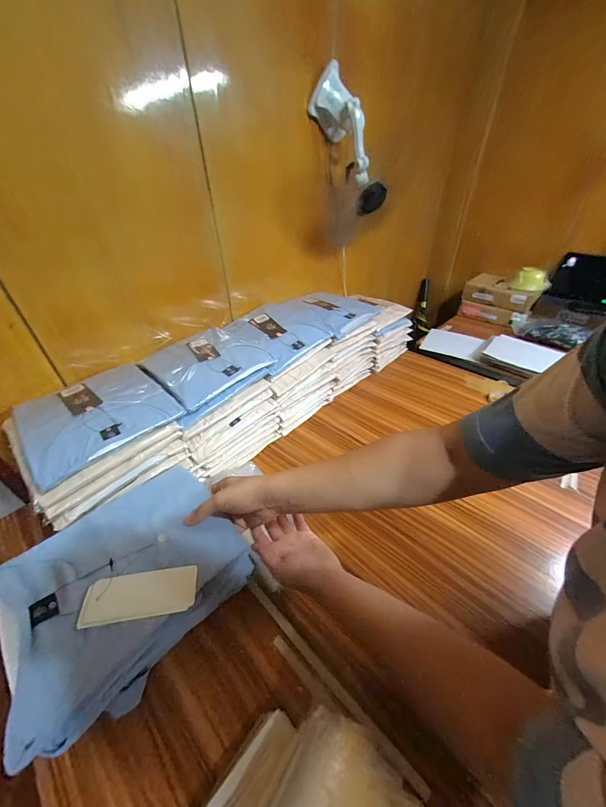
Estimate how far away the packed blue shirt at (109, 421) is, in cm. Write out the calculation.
Edges: (23, 459), (158, 383)
True size ≈ 26.7 cm
Size in pixels = √((158 - 23)² + (459 - 383)²) = 155 px
Focal length ≈ 290 px
Depth = focal length · true size / size in pixels = 290 · 26.7 / 155 = 50.0 cm
